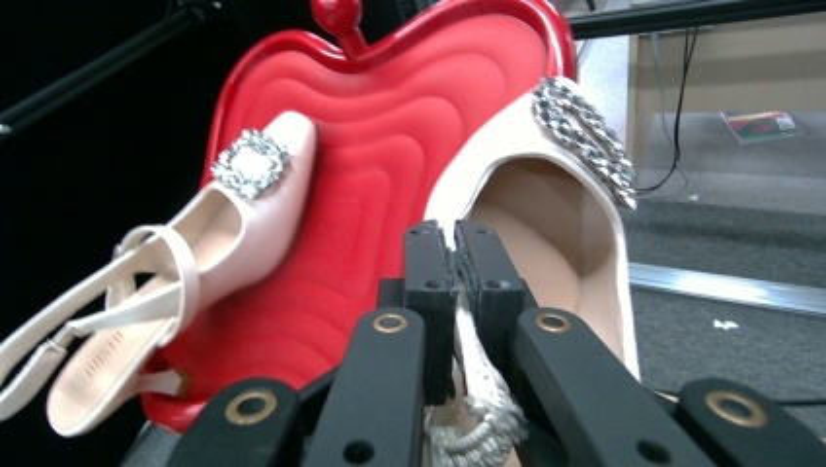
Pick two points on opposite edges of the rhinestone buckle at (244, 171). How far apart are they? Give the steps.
Actual span ≈ 3.9 cm
Edge pixels: (228, 188), (273, 142)
Apparent span = sqrt((273 - 228)^2 + (188 - 142)^2) = 64 px
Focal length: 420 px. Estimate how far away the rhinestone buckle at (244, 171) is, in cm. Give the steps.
Distance from the camera = focal length * actual span / apparent span = 420 * 3.9 / 64 = 25.6 cm
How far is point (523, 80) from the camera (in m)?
0.221
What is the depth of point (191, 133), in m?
1.181
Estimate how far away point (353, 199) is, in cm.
26.5
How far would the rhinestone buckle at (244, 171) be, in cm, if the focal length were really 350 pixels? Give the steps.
Distance from the camera = focal length * actual span / apparent span = 350 * 3.9 / 64 = 21.3 cm
